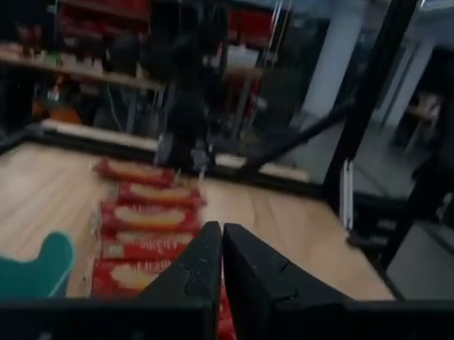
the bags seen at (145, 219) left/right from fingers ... left: 9.2 cm
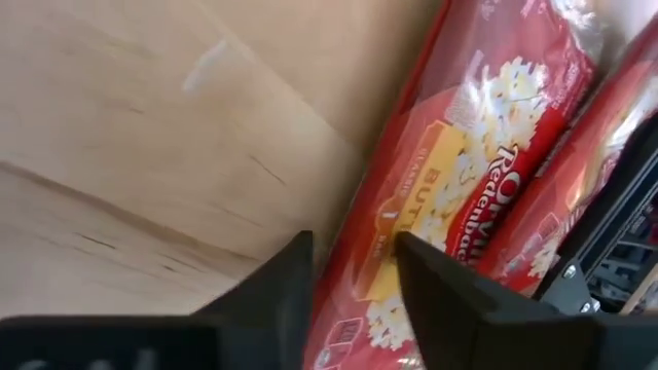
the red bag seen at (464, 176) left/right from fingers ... right: 3.4 cm
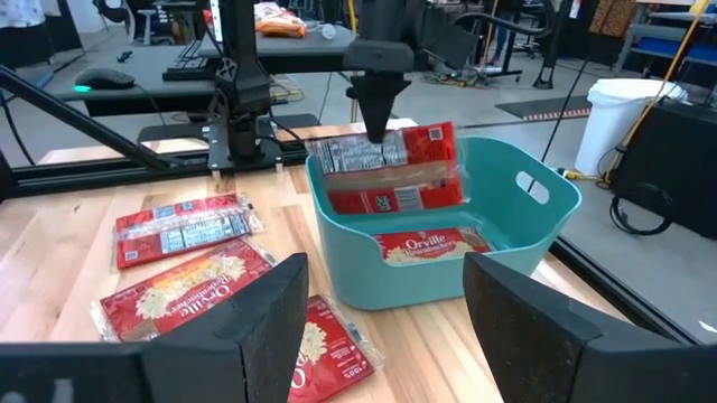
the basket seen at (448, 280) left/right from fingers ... right: 8.5 cm
